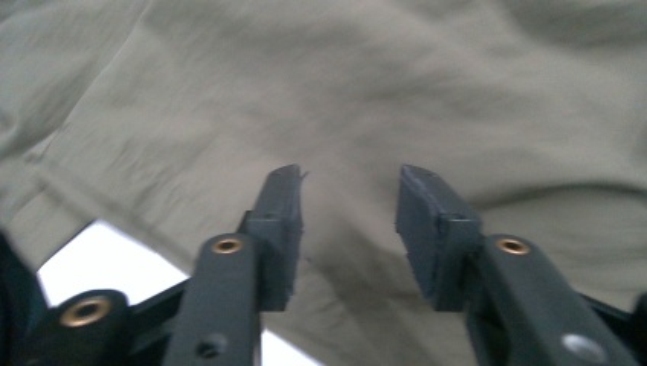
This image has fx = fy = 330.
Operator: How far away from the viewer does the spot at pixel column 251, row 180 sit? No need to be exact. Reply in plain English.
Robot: The distance from the camera to the spot at pixel column 251, row 180 is 0.16 metres.
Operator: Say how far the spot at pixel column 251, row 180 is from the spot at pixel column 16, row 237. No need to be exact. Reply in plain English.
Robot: Between the spot at pixel column 251, row 180 and the spot at pixel column 16, row 237, the distance is 0.12 metres.
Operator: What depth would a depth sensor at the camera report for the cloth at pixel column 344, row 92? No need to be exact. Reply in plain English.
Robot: The cloth at pixel column 344, row 92 appears at a camera distance of 0.17 metres.
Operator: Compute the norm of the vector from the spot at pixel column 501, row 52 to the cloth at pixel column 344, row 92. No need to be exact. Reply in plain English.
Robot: The distance separating the spot at pixel column 501, row 52 and the cloth at pixel column 344, row 92 is roughly 0.09 metres.
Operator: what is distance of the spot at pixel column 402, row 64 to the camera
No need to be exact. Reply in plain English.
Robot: Measured from the camera, the spot at pixel column 402, row 64 is 0.17 metres away.
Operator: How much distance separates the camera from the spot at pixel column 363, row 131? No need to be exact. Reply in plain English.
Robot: From the lens, the spot at pixel column 363, row 131 is about 0.17 metres away.
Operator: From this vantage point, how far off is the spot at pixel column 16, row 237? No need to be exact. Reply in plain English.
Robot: The distance from the camera to the spot at pixel column 16, row 237 is 0.16 metres.
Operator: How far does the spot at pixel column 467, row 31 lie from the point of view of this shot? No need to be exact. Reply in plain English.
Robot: Along the camera's viewing axis, the spot at pixel column 467, row 31 is 0.18 metres out.
